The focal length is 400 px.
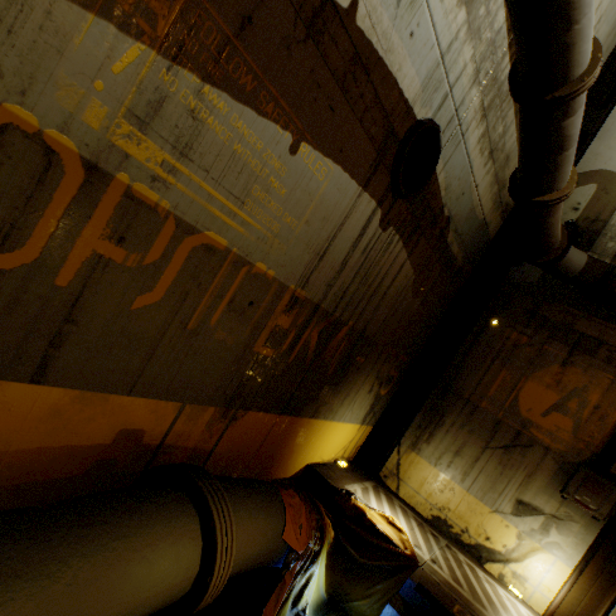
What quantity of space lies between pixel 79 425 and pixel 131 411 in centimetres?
40

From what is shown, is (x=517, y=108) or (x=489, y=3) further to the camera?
(x=517, y=108)

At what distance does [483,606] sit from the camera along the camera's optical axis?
205 inches

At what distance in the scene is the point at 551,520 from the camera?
20.9 ft

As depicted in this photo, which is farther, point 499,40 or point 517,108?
point 517,108

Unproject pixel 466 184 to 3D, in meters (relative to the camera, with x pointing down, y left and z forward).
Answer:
(-1.71, -2.17, 5.85)

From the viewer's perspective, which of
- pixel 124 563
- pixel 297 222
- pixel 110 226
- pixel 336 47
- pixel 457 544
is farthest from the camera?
pixel 457 544

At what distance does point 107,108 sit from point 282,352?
286cm

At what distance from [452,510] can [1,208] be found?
7.54 meters

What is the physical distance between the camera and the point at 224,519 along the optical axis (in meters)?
2.64

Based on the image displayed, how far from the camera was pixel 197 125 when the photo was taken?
2497mm

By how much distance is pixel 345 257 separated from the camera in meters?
4.43

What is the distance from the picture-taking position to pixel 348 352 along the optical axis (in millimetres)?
5530

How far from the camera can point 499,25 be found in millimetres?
4599

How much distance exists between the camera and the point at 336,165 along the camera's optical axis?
3.65 m

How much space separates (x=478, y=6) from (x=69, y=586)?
18.4ft

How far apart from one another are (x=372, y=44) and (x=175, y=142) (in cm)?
192

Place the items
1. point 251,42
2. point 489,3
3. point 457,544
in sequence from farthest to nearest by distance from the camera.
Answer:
point 457,544, point 489,3, point 251,42

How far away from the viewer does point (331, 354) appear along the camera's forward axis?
5.22m

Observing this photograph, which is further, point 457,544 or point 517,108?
point 457,544

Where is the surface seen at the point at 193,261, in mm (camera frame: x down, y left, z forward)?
(-345, 862, 2938)

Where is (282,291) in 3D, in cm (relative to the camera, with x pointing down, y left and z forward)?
(-15, 26, 389)

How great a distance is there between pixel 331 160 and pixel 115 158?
75.9 inches
